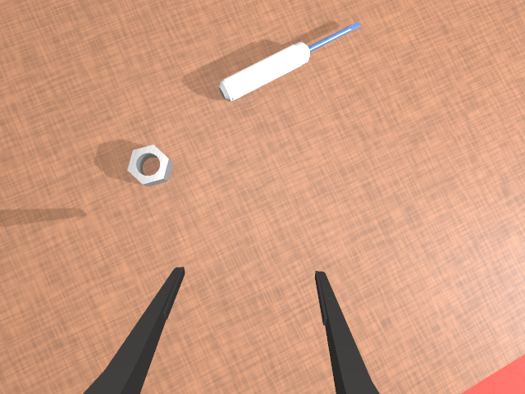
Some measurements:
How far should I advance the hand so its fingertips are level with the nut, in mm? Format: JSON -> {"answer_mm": 79}
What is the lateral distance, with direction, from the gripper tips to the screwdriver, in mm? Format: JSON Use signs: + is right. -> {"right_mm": 11}
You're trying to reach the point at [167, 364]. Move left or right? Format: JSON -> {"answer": "left"}
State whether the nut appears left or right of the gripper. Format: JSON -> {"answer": "left"}
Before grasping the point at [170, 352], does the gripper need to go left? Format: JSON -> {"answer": true}
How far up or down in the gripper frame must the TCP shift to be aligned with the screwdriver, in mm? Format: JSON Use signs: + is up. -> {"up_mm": 90}
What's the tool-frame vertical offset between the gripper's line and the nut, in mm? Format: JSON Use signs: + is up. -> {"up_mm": 30}
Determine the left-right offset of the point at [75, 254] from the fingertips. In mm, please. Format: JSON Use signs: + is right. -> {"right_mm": -129}
